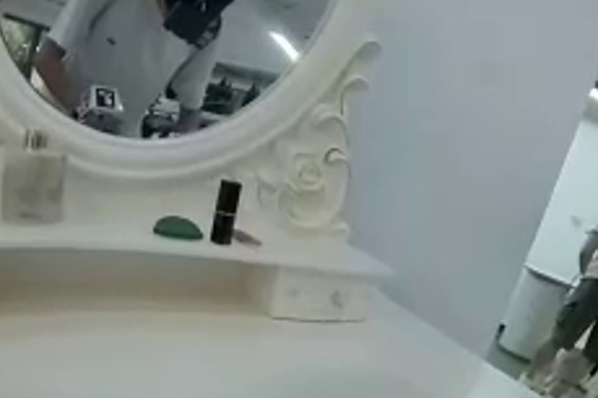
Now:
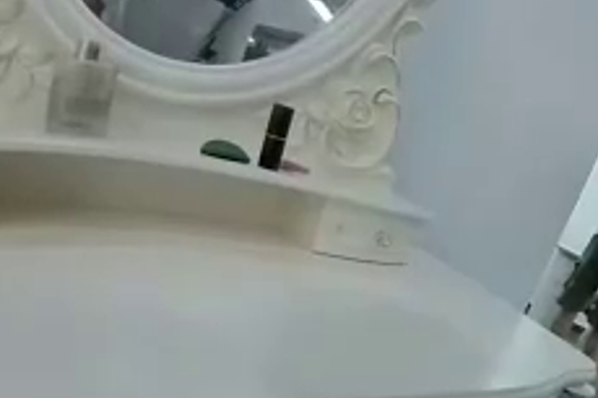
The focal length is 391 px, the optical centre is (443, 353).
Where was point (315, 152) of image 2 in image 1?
[268, 216]
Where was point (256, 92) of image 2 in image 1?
[205, 164]
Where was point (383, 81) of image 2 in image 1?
[332, 140]
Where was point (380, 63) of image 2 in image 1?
[328, 123]
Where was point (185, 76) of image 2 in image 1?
[135, 154]
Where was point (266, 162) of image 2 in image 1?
[218, 237]
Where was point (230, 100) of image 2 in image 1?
[180, 173]
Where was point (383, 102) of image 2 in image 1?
[334, 161]
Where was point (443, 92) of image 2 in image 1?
[396, 139]
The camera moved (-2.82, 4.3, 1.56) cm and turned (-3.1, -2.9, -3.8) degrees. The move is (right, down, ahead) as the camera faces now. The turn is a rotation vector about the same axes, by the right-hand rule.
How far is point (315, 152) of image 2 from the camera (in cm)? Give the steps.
Same point in image 1: (268, 216)
Lens distortion: too large to triangulate
Depth by eye: about 51.0 cm
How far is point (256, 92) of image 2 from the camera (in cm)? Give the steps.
Same point in image 1: (205, 164)
Lens distortion: too large to triangulate
Depth by eye: about 40.8 cm
